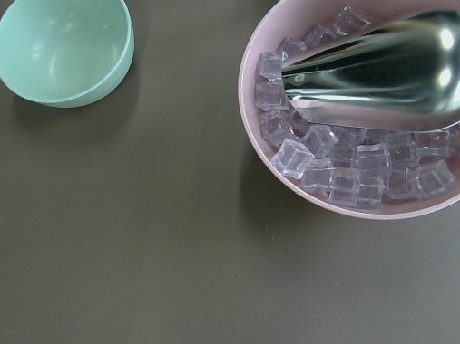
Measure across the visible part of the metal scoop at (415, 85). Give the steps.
True size: about 8.2 cm
Opposite edges: (396, 22), (429, 130)
Apparent size = sqrt((429 - 396)^2 + (130 - 22)^2) = 113 px
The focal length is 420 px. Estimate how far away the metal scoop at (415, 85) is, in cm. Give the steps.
Distance = focal length * true size / apparent size = 420 * 8.2 / 113 = 30.5 cm
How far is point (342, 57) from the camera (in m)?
0.315
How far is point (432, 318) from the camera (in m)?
0.347
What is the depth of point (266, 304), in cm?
36.2
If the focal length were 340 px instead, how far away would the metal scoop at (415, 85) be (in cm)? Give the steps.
Distance = focal length * true size / apparent size = 340 * 8.2 / 113 = 24.7 cm
